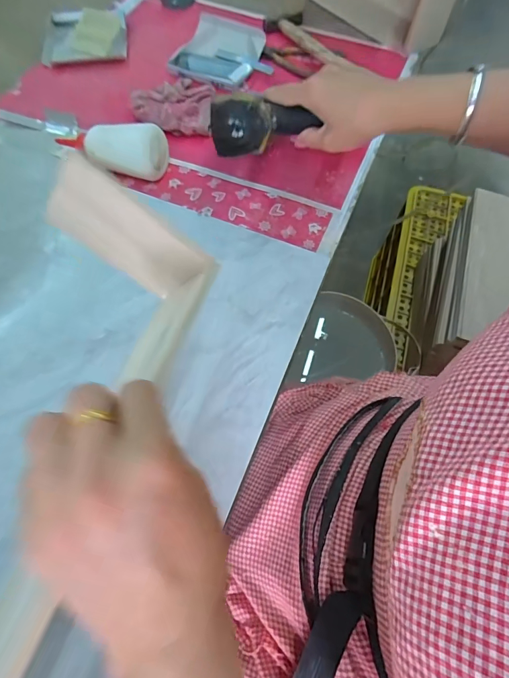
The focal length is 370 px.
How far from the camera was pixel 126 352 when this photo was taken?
0.383 meters

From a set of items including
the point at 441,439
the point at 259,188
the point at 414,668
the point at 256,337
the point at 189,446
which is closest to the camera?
the point at 414,668

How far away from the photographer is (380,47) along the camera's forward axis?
677 mm

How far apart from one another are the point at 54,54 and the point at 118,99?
152 millimetres

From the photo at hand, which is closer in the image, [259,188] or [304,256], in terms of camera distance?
[304,256]

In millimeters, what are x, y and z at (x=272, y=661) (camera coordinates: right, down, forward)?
(15, 266, 309)

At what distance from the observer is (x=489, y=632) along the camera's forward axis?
13.6 cm

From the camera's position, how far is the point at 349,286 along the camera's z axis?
1.290 meters

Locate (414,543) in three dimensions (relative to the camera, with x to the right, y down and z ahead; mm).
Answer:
(73, 94, 172)

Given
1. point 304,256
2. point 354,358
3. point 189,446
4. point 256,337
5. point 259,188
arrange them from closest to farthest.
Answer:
point 189,446, point 256,337, point 304,256, point 259,188, point 354,358

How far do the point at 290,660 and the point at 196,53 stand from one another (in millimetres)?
823

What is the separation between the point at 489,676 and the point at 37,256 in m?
0.489

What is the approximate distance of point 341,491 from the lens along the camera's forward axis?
0.301 meters

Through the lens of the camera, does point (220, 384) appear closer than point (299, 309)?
Yes

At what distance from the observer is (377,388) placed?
389 millimetres

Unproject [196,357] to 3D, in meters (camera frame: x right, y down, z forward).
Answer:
(-0.058, 0.019, 0.377)

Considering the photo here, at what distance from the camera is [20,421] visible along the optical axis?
0.347m

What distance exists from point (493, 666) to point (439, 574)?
0.032 m

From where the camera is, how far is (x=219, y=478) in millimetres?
330

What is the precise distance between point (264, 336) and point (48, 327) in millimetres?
226

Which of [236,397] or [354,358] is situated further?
[354,358]

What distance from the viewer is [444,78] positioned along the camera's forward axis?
34.3cm

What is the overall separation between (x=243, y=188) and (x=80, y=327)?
0.274 m
